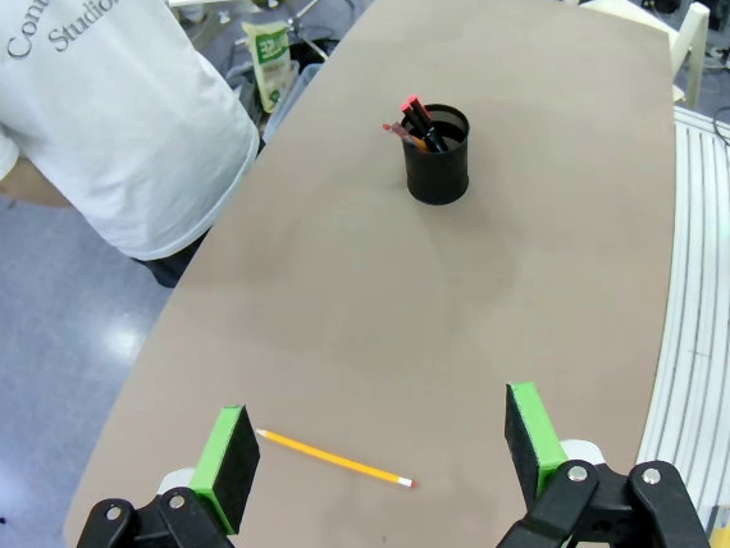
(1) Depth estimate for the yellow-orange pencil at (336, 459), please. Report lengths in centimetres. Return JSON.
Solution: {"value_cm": 46.0}
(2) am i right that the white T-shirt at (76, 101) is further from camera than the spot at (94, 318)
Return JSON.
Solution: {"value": false}
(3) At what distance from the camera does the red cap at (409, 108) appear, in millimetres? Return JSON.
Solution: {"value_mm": 529}
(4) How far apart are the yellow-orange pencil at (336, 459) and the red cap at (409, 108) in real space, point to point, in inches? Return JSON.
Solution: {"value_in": 16.0}
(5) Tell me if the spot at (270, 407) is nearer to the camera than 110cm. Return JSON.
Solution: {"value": true}
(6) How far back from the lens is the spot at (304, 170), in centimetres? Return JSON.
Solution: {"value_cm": 65.9}
